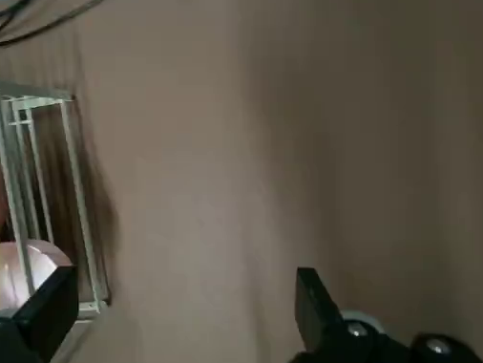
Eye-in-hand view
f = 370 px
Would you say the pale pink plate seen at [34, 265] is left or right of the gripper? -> left
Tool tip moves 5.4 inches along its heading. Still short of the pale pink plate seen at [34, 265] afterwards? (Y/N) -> Y
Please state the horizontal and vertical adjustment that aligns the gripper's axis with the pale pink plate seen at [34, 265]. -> 7.2 inches to the left; 4.0 inches down
